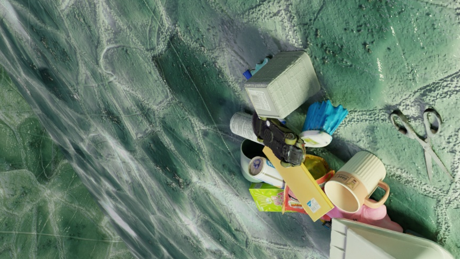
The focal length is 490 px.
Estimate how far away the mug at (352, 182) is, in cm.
99.5
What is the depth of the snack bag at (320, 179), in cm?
118.8
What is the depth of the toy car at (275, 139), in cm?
98.6
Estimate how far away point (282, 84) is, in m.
0.909
